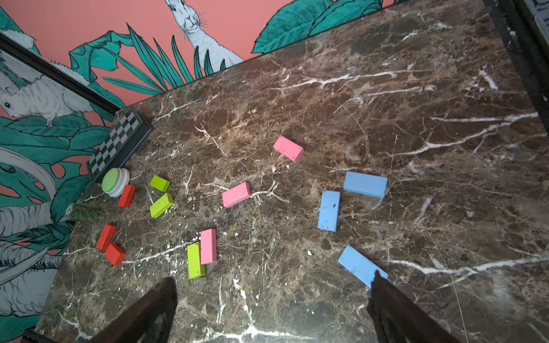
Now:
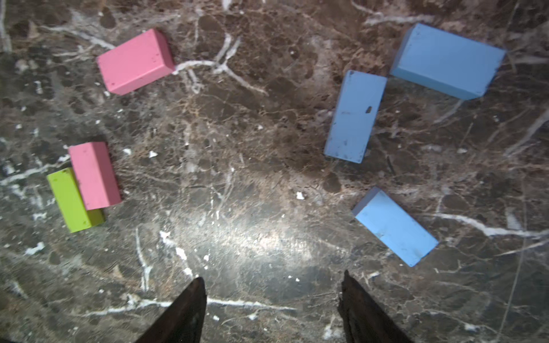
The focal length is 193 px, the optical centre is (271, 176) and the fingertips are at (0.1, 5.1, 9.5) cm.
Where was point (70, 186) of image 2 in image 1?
[196, 251]
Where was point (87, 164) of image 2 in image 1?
[207, 239]
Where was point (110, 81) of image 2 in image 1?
[225, 202]
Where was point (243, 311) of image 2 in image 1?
[278, 342]
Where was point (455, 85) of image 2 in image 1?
[371, 192]
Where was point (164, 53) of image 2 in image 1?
[248, 189]
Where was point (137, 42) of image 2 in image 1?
[238, 186]
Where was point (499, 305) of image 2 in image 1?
[458, 332]
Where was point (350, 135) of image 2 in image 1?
[328, 217]
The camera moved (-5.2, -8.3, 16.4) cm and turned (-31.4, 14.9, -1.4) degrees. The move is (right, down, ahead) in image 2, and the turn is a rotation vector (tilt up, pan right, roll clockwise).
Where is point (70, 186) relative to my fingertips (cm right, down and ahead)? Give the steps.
Match in image 1: (196, 251)
Lens distortion: small
With the camera's turn undone = (196, 251) rotated by (31.4, -14.9, 1.4) degrees = (135, 141)
Parallax in x = 135 - 70 = 65 px
Pixels from centre = 135 - 271 = -136 px
Depth = (focal length * move right - pixels from centre * move ahead) / parallax = (193 * (-5.2) - (-136) * 16.4) / 65 = (-1003.6 - (-2230.4)) / 65 = 1226.8 / 65 = 18.9 cm
Right of the camera = (x - centre x) * depth / focal length = (70 - 271) * 18.9 / 193 = -19.7 cm
Down from the camera = (y - centre y) * depth / focal length = (186 - 176) * 18.9 / 193 = 1.0 cm
From the fingertips = (right, down, depth) - fingertips = (-19.7, 1.0, 18.9) - (0.1, 5.1, 9.5) = (-19.8, -4.1, 9.4) cm
Is that point where the fingertips would close? no
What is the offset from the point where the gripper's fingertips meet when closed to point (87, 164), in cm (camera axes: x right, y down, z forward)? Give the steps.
Match in image 1: (207, 239)
Lens distortion: small
With the camera's turn undone = (207, 239) rotated by (31.4, -14.9, 1.4) degrees = (146, 128)
Parallax in x = 146 - 87 = 59 px
Pixels from centre = 146 - 271 = -125 px
Depth = (focal length * move right - pixels from centre * move ahead) / parallax = (193 * (-5.2) - (-125) * 16.4) / 59 = (-1003.6 - (-2050)) / 59 = 1046.4 / 59 = 17.7 cm
Right of the camera = (x - centre x) * depth / focal length = (87 - 271) * 17.7 / 193 = -16.9 cm
Down from the camera = (y - centre y) * depth / focal length = (164 - 176) * 17.7 / 193 = -1.1 cm
From the fingertips = (right, down, depth) - fingertips = (-16.9, -1.1, 17.7) - (0.1, 5.1, 9.5) = (-17.0, -6.2, 8.2) cm
Is that point where the fingertips would close? no
